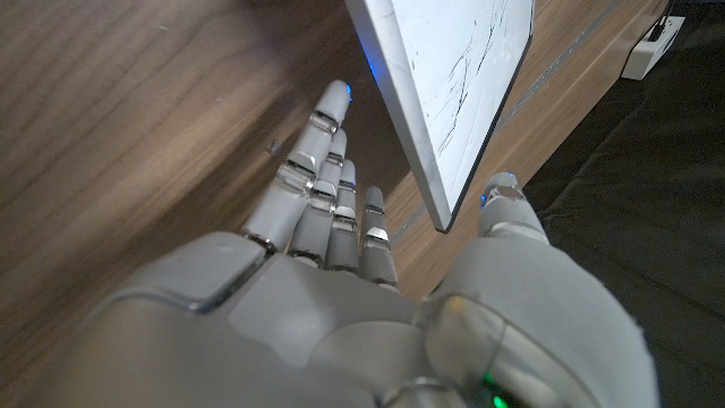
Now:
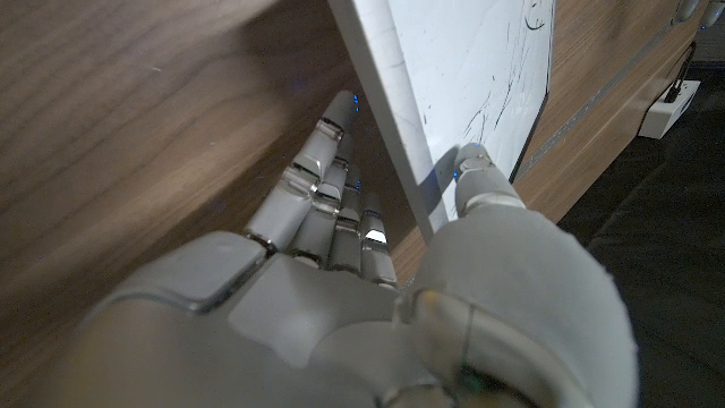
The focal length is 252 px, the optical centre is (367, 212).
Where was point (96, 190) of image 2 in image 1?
[123, 147]
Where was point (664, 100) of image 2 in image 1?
[648, 38]
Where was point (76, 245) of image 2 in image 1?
[112, 198]
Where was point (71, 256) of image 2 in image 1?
[109, 208]
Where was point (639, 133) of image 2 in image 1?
[622, 74]
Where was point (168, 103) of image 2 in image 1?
[176, 61]
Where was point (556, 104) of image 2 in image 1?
[540, 48]
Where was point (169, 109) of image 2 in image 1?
[177, 67]
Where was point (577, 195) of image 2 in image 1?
[559, 140]
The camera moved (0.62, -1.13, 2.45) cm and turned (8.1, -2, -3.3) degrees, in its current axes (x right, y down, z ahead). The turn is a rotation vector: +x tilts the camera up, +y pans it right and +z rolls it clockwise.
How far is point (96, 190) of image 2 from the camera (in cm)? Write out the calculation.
Match in image 1: (123, 147)
Lens distortion: small
With the camera's turn undone = (123, 147) rotated by (-8.1, 2, 3.3) degrees = (149, 173)
Parallax in x = 149 - 96 = 53 px
Pixels from centre = 149 - 367 = -218 px
Depth = (focal length · move right - pixels from centre · move ahead) / parallax = (252 · 0.62 - (-218) · 2.45) / 53 = (156.24 - (-534.1)) / 53 = 690.34 / 53 = 13.0 cm
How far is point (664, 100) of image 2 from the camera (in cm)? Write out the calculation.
Match in image 1: (648, 38)
Lens distortion: small, but non-square pixels can throw off triangulation
Depth by eye ≈ 63.4 cm
